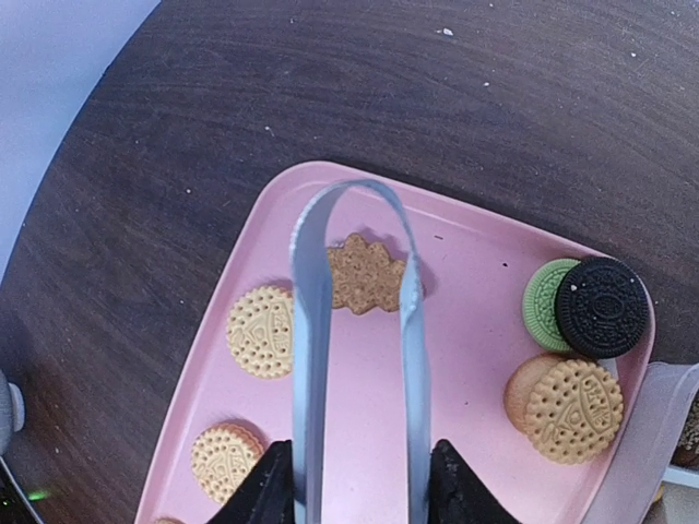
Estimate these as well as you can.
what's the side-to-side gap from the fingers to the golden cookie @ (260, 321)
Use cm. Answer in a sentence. Measured sideways from the fingers, the position of the golden cookie @ (260, 321) is 5.0 cm left.
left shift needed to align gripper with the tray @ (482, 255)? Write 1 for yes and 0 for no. 0
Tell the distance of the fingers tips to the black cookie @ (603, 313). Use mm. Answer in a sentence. Measured at the fingertips, my distance to the black cookie @ (603, 313) is 117 mm.
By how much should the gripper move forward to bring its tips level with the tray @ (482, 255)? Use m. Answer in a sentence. The forward distance from the fingertips along the tool axis to the tray @ (482, 255) is 0.099 m.
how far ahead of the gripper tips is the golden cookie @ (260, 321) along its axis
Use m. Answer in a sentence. The gripper's remaining advance to be level with the golden cookie @ (260, 321) is 0.093 m.
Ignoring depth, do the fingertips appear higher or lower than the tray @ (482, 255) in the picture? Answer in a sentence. The fingertips are lower in the picture.
